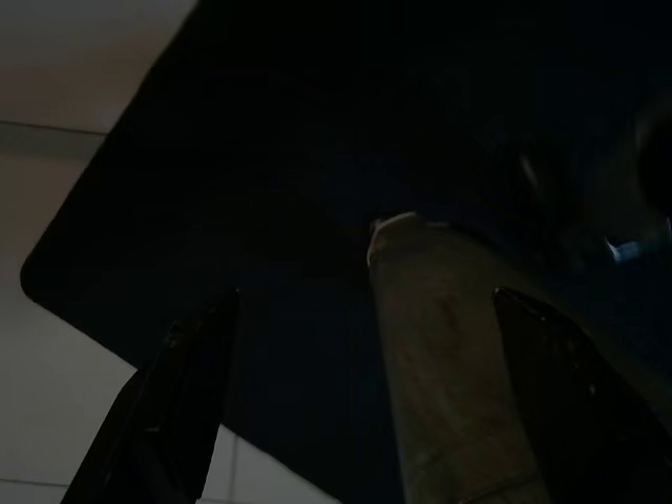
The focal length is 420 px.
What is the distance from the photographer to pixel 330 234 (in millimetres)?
601

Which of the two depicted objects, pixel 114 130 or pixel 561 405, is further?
pixel 114 130

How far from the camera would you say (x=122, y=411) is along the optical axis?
0.221 feet

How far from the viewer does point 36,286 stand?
61.6cm

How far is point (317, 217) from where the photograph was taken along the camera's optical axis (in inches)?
23.51

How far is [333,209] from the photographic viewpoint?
0.597 metres

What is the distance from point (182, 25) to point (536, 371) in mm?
635

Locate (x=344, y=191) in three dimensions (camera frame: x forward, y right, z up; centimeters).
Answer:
(59.7, 1.1, 8.9)

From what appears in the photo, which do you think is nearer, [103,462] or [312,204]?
[103,462]

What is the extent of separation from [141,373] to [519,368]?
0.081 metres

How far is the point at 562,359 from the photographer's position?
0.079 meters

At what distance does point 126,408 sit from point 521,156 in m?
0.613

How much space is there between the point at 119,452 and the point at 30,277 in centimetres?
69.7

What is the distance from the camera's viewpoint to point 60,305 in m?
0.620

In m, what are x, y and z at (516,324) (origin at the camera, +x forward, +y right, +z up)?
(0.098, 0.042, -0.017)

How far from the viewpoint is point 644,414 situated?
0.067 metres

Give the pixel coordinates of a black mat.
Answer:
(316, 138)

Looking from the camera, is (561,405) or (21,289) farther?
(21,289)
